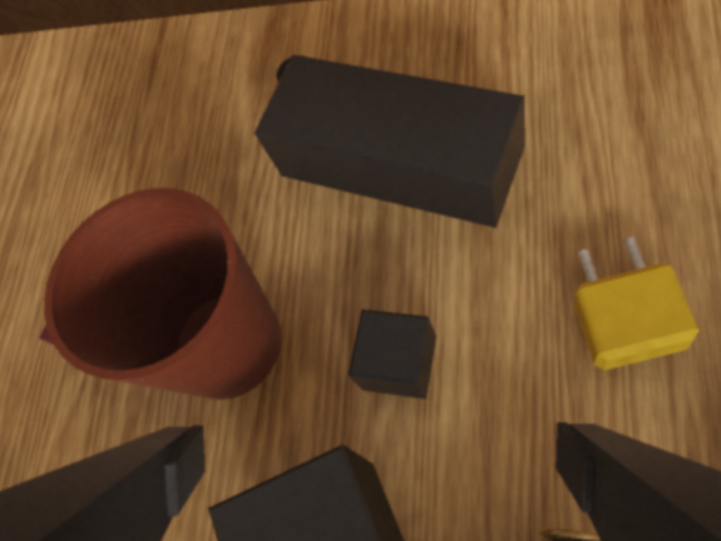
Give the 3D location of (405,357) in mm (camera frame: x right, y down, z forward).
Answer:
(17, 33, 255)

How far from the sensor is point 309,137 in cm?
29.4

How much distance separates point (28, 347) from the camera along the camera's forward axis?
330mm

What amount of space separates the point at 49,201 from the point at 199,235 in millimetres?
139

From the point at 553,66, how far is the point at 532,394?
0.161m

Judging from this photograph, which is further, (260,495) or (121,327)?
(121,327)

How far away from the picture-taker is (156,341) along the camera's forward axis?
0.293 metres

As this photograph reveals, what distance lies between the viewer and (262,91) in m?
0.360

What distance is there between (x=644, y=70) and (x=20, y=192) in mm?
324

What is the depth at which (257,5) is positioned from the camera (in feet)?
2.283

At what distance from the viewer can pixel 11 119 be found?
39.5 centimetres

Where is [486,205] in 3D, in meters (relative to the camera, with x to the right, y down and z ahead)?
(0.053, -0.027, 0.281)

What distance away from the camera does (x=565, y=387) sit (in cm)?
26.3

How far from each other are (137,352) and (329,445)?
0.086 meters

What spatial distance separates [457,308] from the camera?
28.7cm
